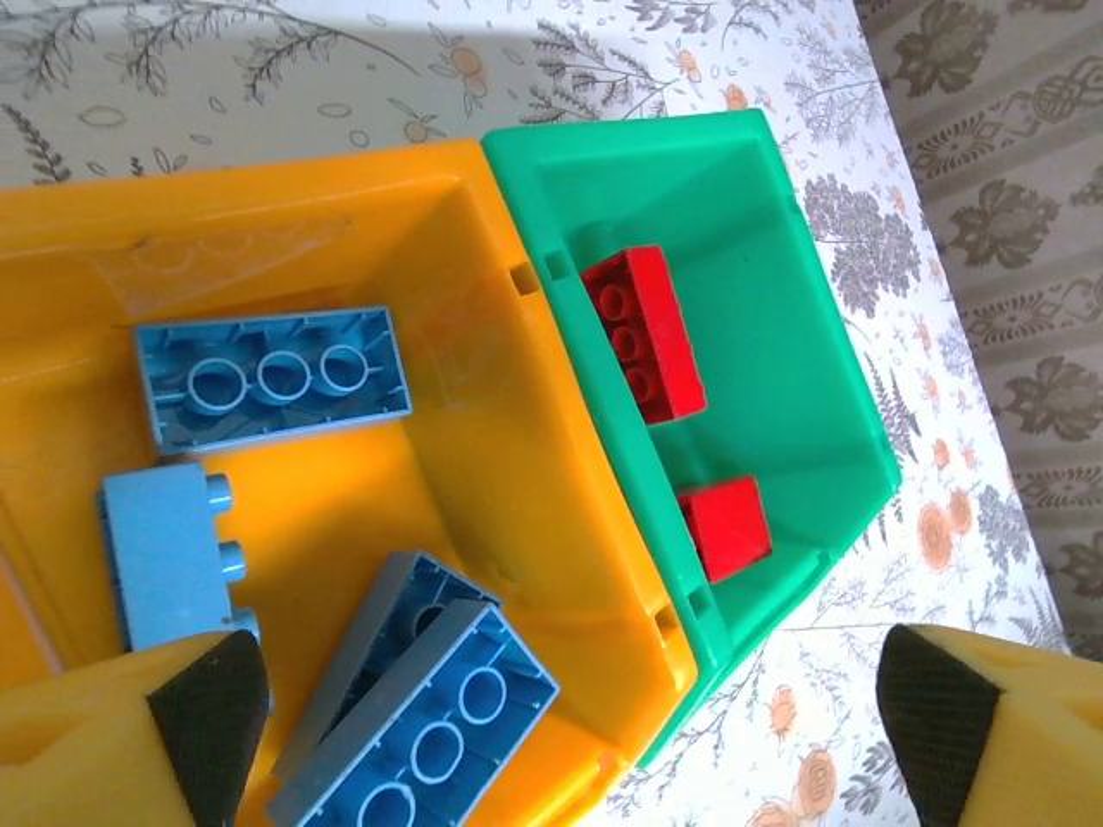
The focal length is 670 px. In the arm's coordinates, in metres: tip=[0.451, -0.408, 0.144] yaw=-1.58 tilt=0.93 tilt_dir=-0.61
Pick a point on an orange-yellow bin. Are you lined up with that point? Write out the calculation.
Orange-yellow bin: at (517, 517)
Where the gripper would land, going straight down: (315, 633)
Gap right in the image: about 0.038 m
Gap up in the image: about 0.030 m
Image right, in the arm's axes = (cos(yaw), sin(yaw)) = (cos(-1.58), sin(-1.58)) = (-0.009, -1.000)
Image up, in the arm's axes = (-sin(yaw), cos(yaw)) = (1.000, -0.009)
Move = gap right * image right + gap up * image up = 0.038 * (-0.009, -1.000) + 0.030 * (1.000, -0.009) = (0.030, -0.038) m
Goal = tip + move = (0.451, -0.408) + (0.030, -0.038) = (0.481, -0.446) m
Length of the move = sqrt(0.030^2 + (-0.038)^2) = 0.048 m
Lined up (within 0.02 m)? 0.048 >= 0.02, so no
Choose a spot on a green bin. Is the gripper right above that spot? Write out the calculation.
Green bin: at (776, 345)
Where the gripper would land, going straight down: (315, 633)
Gap right in the image: about 0.138 m
Gap up in the image: about 0.096 m
Image right, in the arm's axes = (cos(yaw), sin(yaw)) = (cos(-1.58), sin(-1.58)) = (-0.009, -1.000)
Image up, in the arm's axes = (-sin(yaw), cos(yaw)) = (1.000, -0.009)
Move = gap right * image right + gap up * image up = 0.138 * (-0.009, -1.000) + 0.096 * (1.000, -0.009) = (0.095, -0.139) m
Goal = tip + move = (0.451, -0.408) + (0.095, -0.139) = (0.546, -0.547) m
Length of the move = sqrt(0.095^2 + (-0.139)^2) = 0.168 m
Lined up (within 0.02 m)? 0.168 >= 0.02, so no
